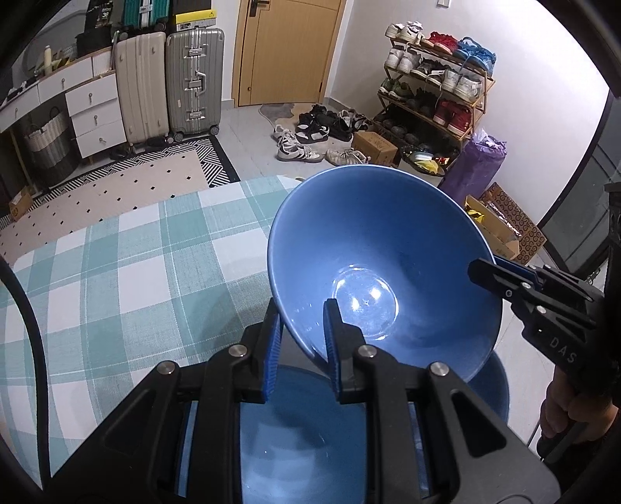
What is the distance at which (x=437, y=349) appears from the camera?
157mm

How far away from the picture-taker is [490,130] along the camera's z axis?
44.48 inches

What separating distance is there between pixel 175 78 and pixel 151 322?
1613mm

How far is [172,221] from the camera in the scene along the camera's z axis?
38.5 cm

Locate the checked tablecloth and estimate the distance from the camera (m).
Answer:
(136,271), 0.308 m

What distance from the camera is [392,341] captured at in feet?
0.58

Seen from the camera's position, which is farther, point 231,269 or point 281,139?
point 281,139

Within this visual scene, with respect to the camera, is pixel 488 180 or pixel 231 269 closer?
pixel 231 269

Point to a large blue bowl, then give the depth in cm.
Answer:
(384, 264), 21.8 cm

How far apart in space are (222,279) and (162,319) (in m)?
0.11

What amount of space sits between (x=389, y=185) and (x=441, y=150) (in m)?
1.55

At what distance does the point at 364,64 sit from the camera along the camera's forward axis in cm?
183.3

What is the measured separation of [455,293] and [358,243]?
104 millimetres

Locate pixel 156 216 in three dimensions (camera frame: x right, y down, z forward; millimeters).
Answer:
(-274, -47, 385)

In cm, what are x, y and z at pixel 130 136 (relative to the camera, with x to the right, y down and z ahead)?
(-124.9, -76.1, 125.5)

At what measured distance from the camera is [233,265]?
353 mm

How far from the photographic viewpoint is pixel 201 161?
1428mm

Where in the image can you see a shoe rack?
(430, 85)

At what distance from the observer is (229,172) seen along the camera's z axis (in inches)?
54.52

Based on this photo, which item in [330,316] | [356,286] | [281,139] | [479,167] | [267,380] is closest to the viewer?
[267,380]
